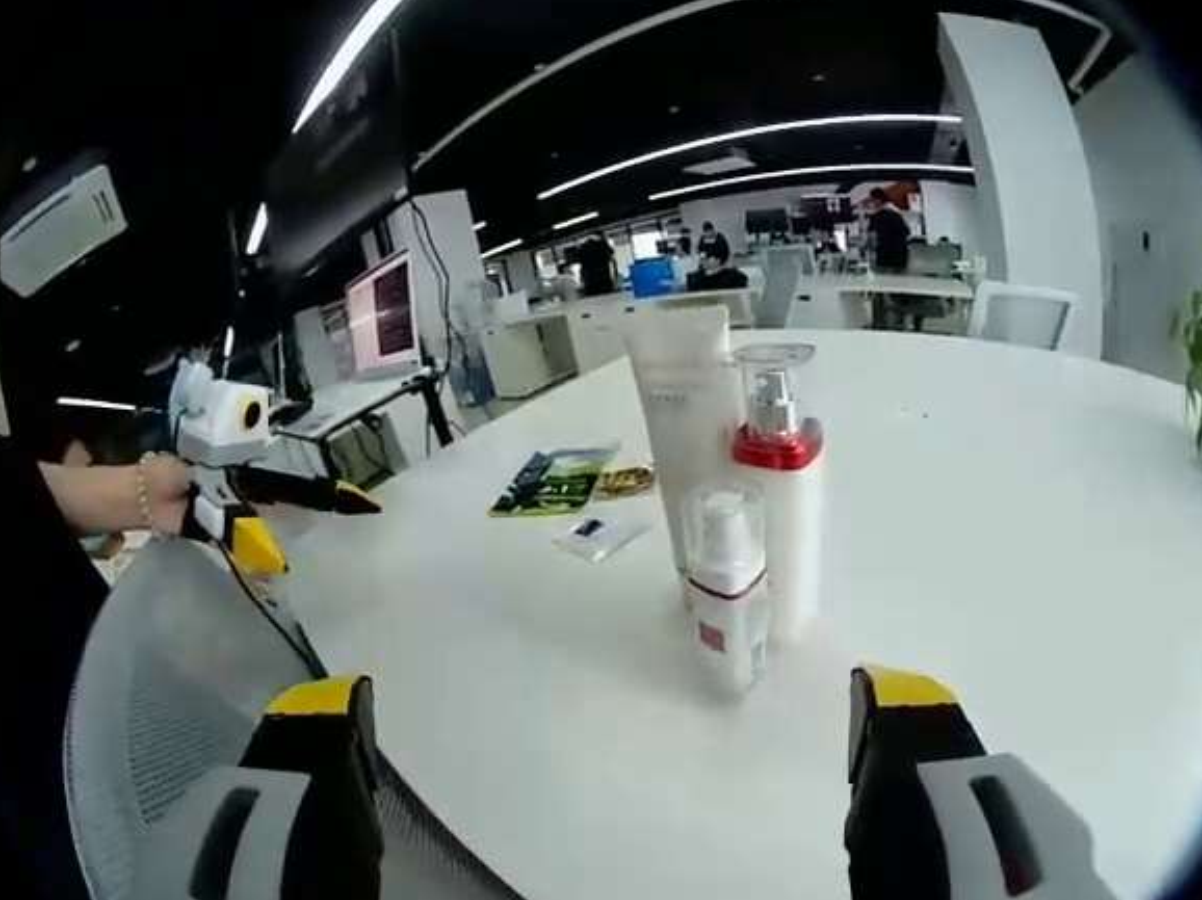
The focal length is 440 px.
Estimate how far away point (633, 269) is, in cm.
280.2
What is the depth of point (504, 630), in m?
0.30
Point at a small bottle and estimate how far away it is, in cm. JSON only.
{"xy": [722, 516], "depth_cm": 16.6}
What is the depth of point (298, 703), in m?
0.07
